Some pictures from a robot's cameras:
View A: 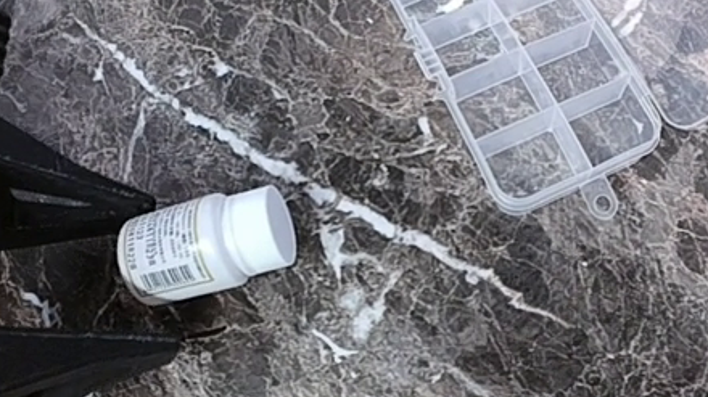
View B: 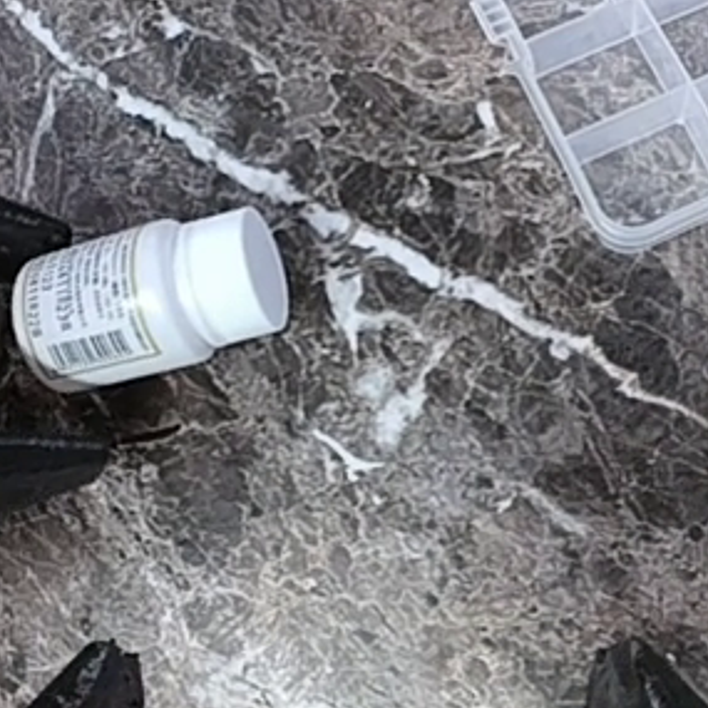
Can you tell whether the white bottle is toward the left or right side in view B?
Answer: Left
